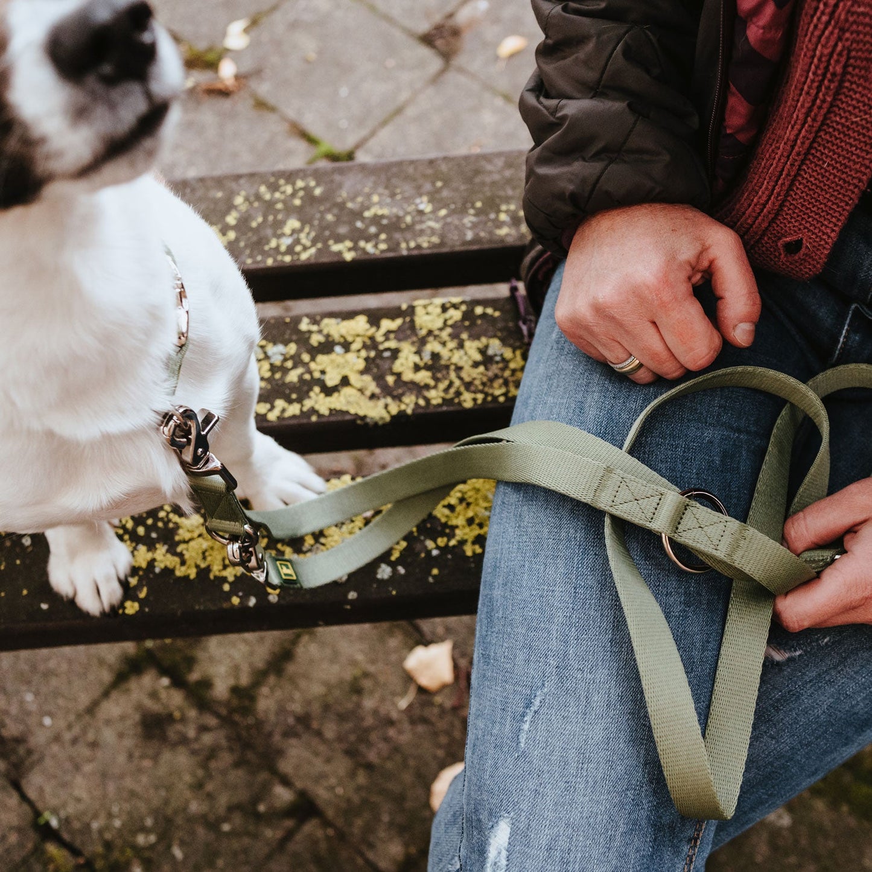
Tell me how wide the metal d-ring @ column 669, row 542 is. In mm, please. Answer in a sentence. To fit around the metal d-ring @ column 669, row 542, the fingers should spread 43 millimetres.
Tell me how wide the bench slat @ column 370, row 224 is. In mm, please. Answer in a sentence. To fit around the bench slat @ column 370, row 224, the fingers should spread 85 millimetres.
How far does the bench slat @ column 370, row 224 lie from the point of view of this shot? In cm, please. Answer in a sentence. The bench slat @ column 370, row 224 is at a depth of 79.6 centimetres.
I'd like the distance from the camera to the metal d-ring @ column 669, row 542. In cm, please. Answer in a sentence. From where the picture was taken, the metal d-ring @ column 669, row 542 is about 61.8 centimetres away.
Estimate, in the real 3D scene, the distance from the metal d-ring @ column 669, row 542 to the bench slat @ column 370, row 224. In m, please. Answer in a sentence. Measured in 3D, the distance from the metal d-ring @ column 669, row 542 to the bench slat @ column 370, row 224 is 0.314 metres.
